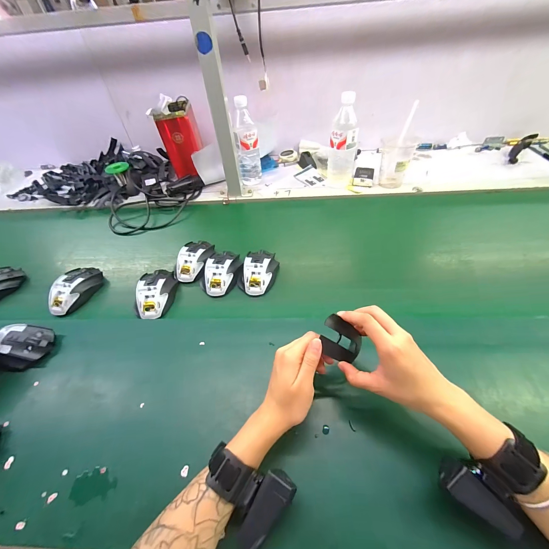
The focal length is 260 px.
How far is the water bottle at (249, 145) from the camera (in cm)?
73.3
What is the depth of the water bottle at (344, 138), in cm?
70.4
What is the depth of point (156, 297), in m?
0.50
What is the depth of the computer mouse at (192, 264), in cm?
57.1
